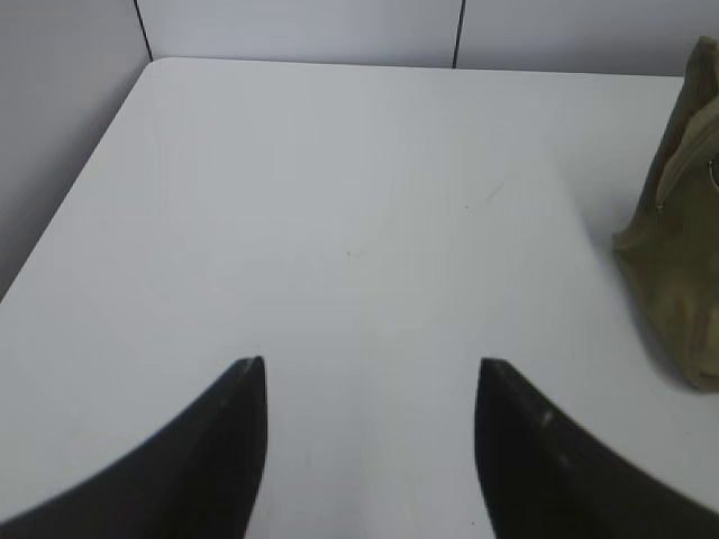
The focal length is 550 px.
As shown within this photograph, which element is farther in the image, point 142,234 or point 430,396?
point 142,234

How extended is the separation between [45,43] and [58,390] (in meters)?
0.326

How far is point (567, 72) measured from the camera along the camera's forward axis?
0.707 metres

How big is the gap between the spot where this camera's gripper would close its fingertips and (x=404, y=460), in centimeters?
24.3

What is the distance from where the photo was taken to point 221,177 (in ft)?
1.716

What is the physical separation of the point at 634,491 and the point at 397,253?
0.390m

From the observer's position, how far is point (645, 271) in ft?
1.432

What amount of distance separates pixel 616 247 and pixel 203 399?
0.439m

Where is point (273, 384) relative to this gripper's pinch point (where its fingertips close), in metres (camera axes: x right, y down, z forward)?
(-0.061, 0.055, 0.256)

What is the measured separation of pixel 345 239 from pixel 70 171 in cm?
30.3

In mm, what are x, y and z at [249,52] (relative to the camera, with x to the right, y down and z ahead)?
(-135, -244, 682)

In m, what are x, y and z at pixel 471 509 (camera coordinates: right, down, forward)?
(0.065, 0.150, 0.324)

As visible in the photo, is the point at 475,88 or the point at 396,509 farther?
the point at 475,88

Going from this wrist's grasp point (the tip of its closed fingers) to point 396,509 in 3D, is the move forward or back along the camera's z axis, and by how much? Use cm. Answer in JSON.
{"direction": "forward", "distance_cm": 20.3}

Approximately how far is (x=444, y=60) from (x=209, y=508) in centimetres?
67.6

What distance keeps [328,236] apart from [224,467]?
1.265 ft

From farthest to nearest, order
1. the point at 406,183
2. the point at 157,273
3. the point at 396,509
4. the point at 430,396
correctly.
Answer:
1. the point at 406,183
2. the point at 157,273
3. the point at 430,396
4. the point at 396,509

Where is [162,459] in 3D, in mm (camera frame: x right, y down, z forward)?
(-28, 29, 78)

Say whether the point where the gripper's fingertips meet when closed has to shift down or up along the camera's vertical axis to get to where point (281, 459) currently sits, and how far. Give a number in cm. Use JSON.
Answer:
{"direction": "down", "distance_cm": 9.3}

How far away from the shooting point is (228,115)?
1.951 feet

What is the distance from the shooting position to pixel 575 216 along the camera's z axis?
1.624 feet

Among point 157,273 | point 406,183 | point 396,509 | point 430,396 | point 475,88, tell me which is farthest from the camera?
point 475,88

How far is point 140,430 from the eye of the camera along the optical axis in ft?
1.157

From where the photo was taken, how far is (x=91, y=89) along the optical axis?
58.6 centimetres

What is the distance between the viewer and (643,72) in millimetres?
712

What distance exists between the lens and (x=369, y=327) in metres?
0.409
